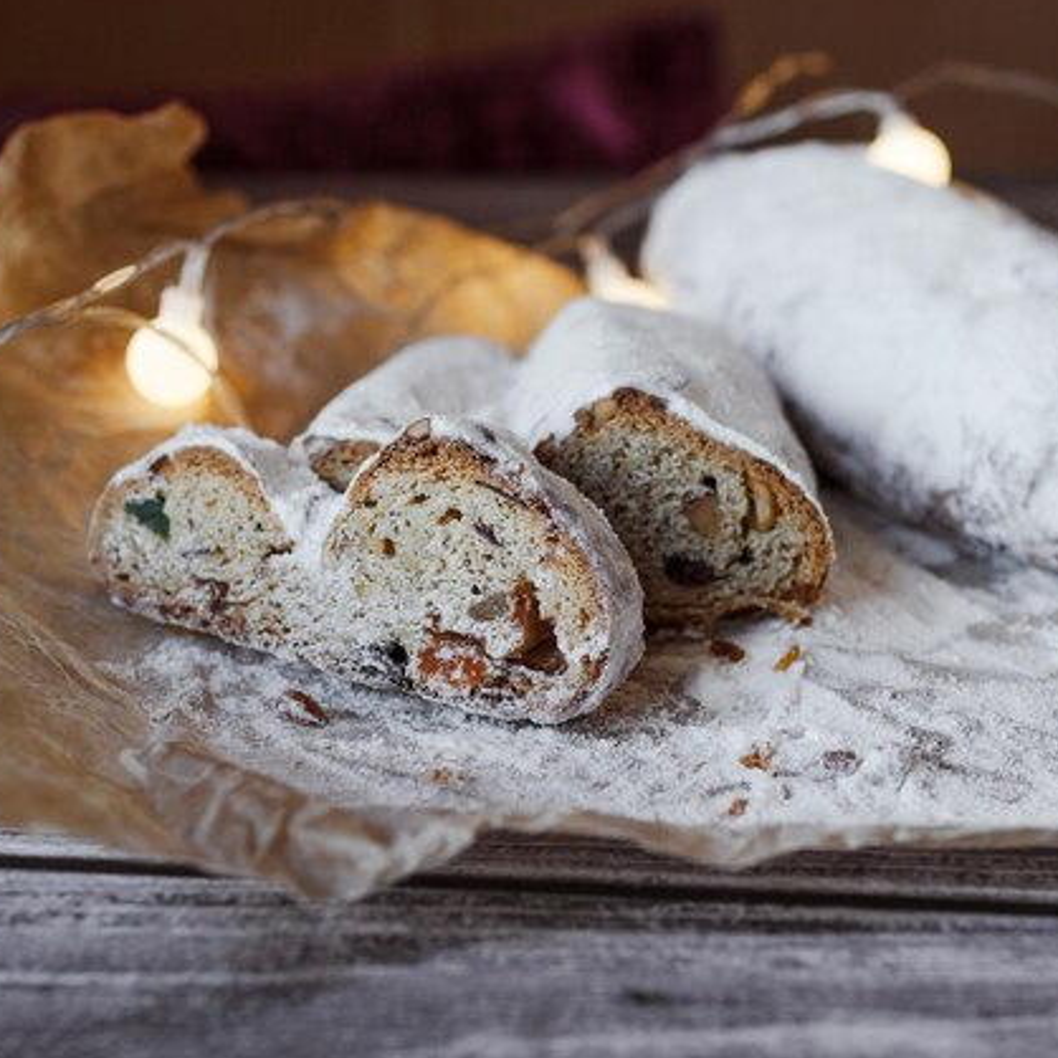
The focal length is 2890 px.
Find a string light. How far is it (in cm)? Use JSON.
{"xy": [175, 342], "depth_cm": 63.8}
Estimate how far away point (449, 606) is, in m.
0.53
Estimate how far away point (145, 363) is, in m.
0.64
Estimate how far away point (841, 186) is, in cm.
71.7
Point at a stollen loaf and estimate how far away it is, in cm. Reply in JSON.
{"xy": [380, 563], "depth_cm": 53.2}
